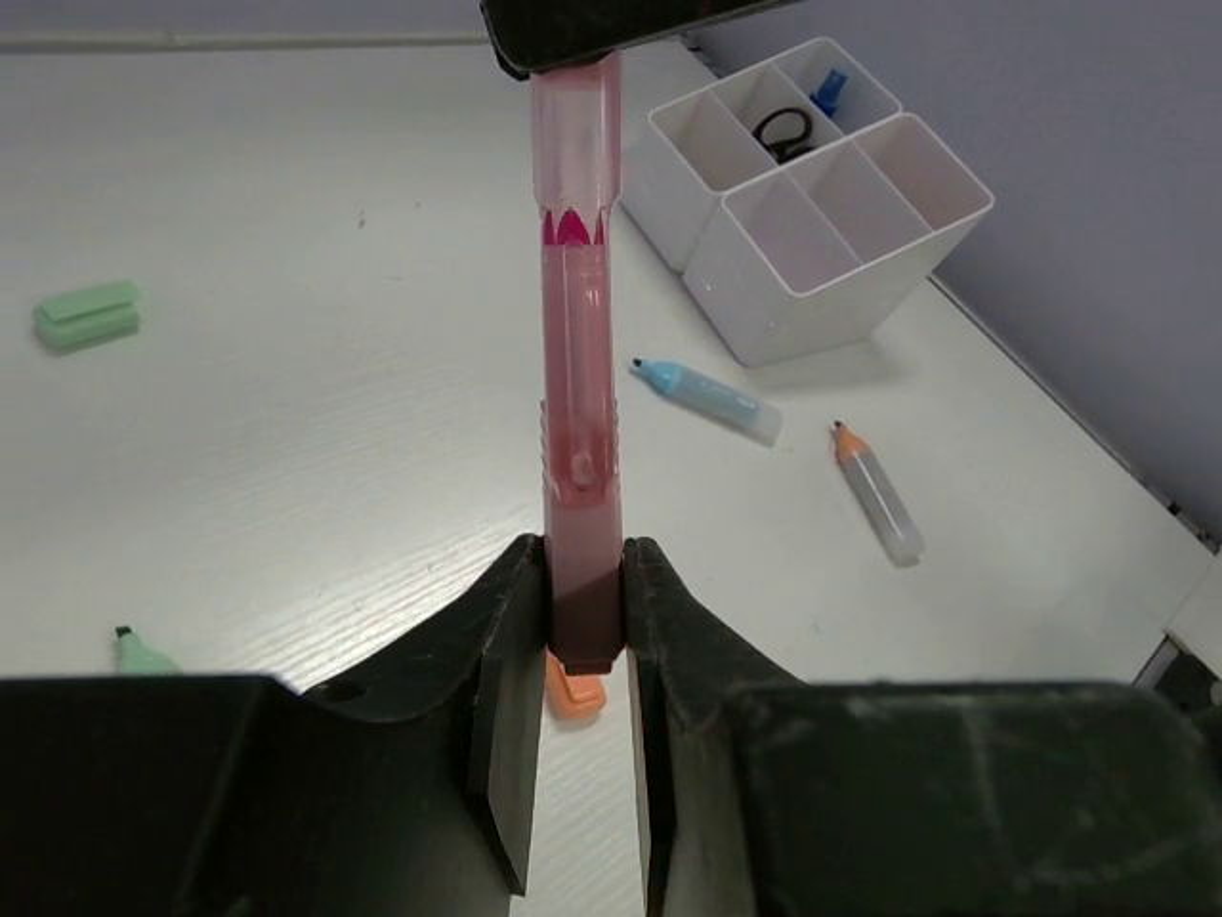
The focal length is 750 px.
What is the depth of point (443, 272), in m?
0.47
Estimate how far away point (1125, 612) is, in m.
0.50
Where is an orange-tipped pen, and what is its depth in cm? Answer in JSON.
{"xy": [879, 491], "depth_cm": 47.1}
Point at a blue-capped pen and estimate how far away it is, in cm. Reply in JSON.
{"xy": [705, 398], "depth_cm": 46.8}
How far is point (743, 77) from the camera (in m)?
0.54
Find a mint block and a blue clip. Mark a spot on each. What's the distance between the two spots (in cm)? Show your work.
Mint block: at (90, 312), depth: about 35.3 cm
Blue clip: at (825, 90), depth: about 53.9 cm
Gap across the image: about 45.0 cm
Depth gap = 53.9 - 35.3 = 18.6 cm
Distance = sqrt(gap across the image^2 + depth gap^2) = sqrt(45.0^2 + 18.6^2) = 48.7 cm
